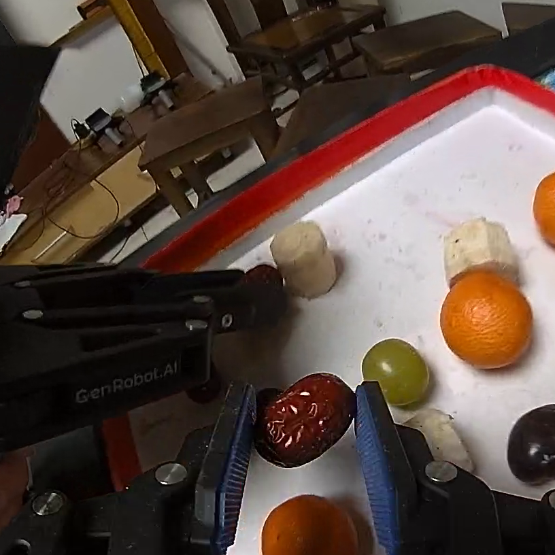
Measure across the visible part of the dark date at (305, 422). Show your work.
Real size ≈ 2.1 cm
Endpoints: (285, 390), (323, 451)
Size in the image = √((323 - 285)² + (451 - 390)²) = 72 px
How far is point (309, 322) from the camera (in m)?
0.193
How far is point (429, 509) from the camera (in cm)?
7.0
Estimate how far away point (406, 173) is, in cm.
23.4
